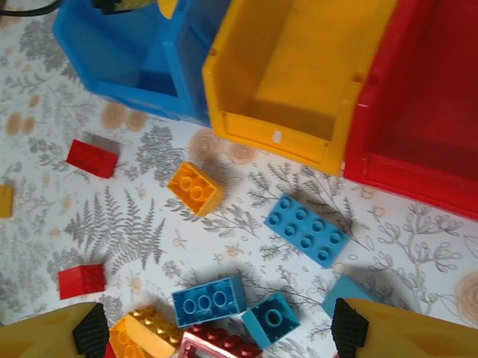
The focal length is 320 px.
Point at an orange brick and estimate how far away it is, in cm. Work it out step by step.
Pixel: (194, 186)
Endpoints: (175, 174), (217, 206)
Span in the image = √((217 - 175)² + (206 - 174)²) = 53 px
Physical span ≈ 5.2 cm
Distance from the camera = focal length · physical span / span in the image = 320 · 5.2 / 53 = 31.4 cm
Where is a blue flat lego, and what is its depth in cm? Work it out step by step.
Pixel: (307, 231)
Endpoints: (272, 208), (339, 253)
Span in the image = √((339 - 272)² + (253 - 208)²) = 81 px
Physical span ≈ 6.3 cm
Distance from the camera = focal length · physical span / span in the image = 320 · 6.3 / 81 = 24.9 cm
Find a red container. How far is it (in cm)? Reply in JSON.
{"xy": [412, 172], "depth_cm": 21.5}
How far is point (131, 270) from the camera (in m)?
0.358
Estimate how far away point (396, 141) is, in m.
0.254
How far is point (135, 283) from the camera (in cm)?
35.3
